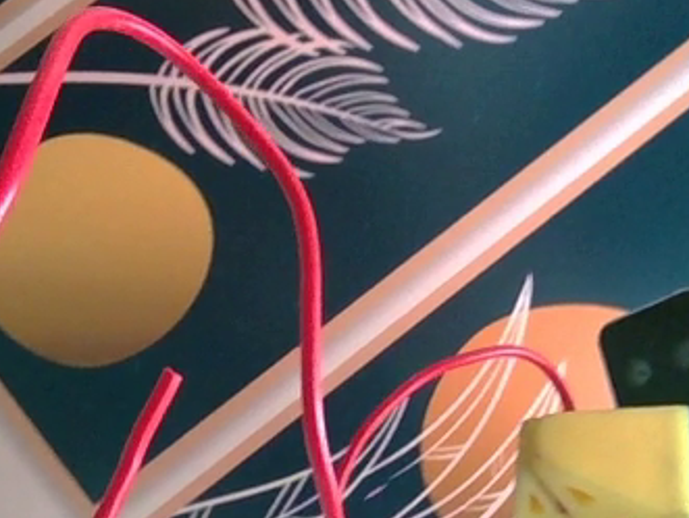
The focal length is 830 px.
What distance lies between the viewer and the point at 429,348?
621 mm

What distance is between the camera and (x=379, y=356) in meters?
0.617

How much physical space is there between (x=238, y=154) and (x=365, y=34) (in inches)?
5.38

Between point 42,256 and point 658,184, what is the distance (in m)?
0.473

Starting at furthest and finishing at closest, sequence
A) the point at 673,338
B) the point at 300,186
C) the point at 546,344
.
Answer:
the point at 546,344 > the point at 300,186 > the point at 673,338

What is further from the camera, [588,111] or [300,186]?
[588,111]

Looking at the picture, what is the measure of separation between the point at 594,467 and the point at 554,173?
0.480m

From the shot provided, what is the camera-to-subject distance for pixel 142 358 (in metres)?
0.605

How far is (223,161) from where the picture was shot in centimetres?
63.1

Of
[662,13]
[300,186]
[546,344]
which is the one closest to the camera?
[300,186]

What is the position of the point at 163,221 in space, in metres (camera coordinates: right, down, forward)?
(-0.138, -0.028, 0.621)

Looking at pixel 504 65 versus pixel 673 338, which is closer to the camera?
pixel 673 338

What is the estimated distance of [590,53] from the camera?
2.176ft

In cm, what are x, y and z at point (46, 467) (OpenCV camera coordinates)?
(-22.0, 15.3, 58.6)

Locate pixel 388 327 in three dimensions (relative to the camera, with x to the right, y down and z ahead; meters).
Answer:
(0.032, 0.052, 0.621)

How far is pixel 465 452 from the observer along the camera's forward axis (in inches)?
24.06

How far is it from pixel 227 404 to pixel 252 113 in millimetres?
223

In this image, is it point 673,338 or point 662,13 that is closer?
point 673,338

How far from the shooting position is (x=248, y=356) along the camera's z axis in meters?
0.611

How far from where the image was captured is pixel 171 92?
0.637m

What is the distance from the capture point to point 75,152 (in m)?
0.624

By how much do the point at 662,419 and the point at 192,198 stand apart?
0.475 metres
